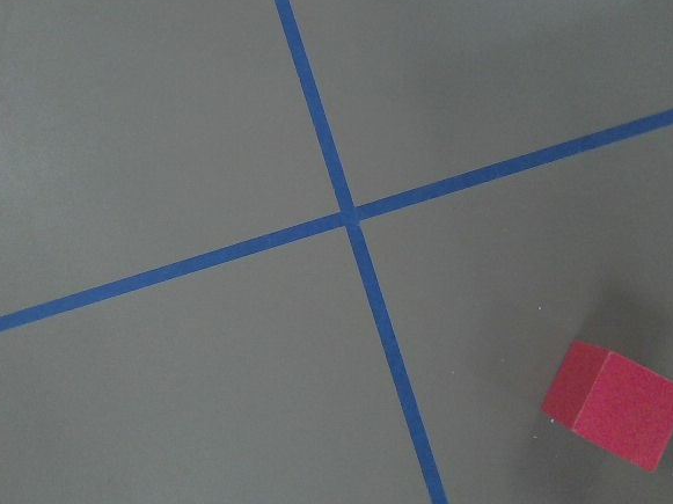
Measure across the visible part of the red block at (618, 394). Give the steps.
True size ~ 5.0 cm
Edge pixels: (595, 442), (635, 363)
Apparent size = sqrt((635 - 595)**2 + (442 - 363)**2) = 89 px
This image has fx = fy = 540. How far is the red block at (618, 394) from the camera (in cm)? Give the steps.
Distance = focal length * true size / apparent size = 540 * 5.0 / 89 = 30.3 cm
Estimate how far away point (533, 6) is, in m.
0.371
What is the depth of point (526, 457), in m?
0.348
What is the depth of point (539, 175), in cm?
36.2
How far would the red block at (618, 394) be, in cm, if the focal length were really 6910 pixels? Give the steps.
Distance = focal length * true size / apparent size = 6910 * 5.0 / 89 = 388.2 cm
